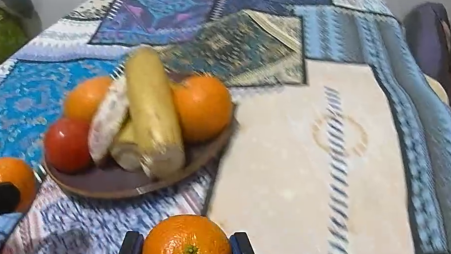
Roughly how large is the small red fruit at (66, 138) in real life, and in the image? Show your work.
Actual size: about 5.1 cm
Endpoints: (65, 117), (69, 173)
Size in pixels = sqrt((69 - 65)^2 + (173 - 117)^2) = 56 px
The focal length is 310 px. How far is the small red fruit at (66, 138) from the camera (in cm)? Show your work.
Depth = focal length * actual size / size in pixels = 310 * 5.1 / 56 = 28.2 cm
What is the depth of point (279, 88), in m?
0.319
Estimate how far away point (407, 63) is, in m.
0.324
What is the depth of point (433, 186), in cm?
20.2
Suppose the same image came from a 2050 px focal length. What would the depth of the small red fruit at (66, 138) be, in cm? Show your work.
Depth = focal length * actual size / size in pixels = 2050 * 5.1 / 56 = 186.7 cm
